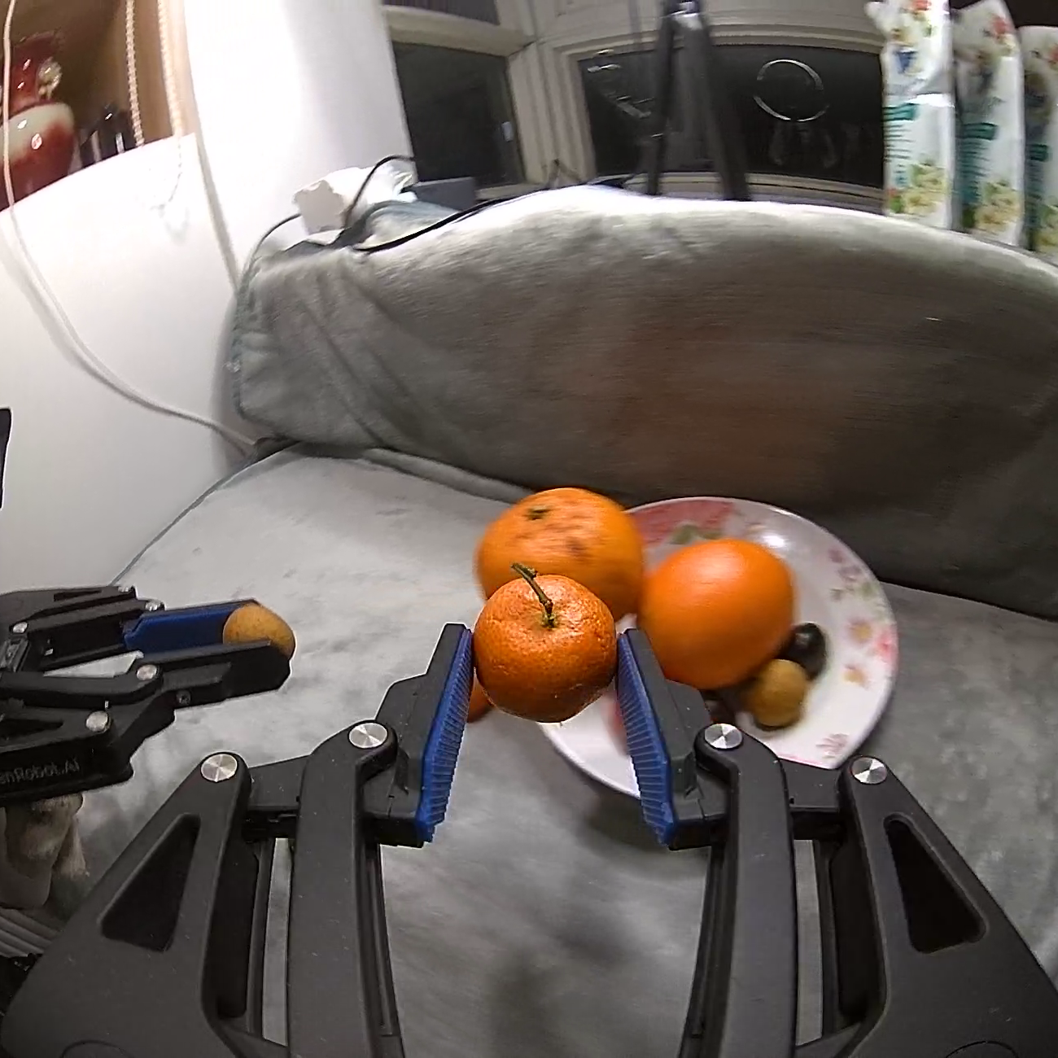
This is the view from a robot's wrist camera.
(1) Listing the small stemmed mandarin @ column 544, row 647 and the smooth orange @ column 715, row 611 by position from left to right, someone accidentally reversed the order. Which ended up first, the smooth orange @ column 715, row 611 or the small stemmed mandarin @ column 544, row 647?
1. the small stemmed mandarin
2. the smooth orange
Solution: 2. the smooth orange
(2) If depth keying removed only the more distant of the small stemmed mandarin @ column 544, row 647 and the dark fruit @ column 808, row 644, would the dark fruit @ column 808, row 644 disappear from the picture?
1. yes
2. no
Solution: 1. yes
(3) If I want to set a napkin beside the smooth orange @ column 715, row 611 on the side away from the small stemmed mandarin @ column 544, row 647, which side of the smooth orange @ column 715, row 611 is that in the image, right or left?
1. left
2. right
Solution: 2. right
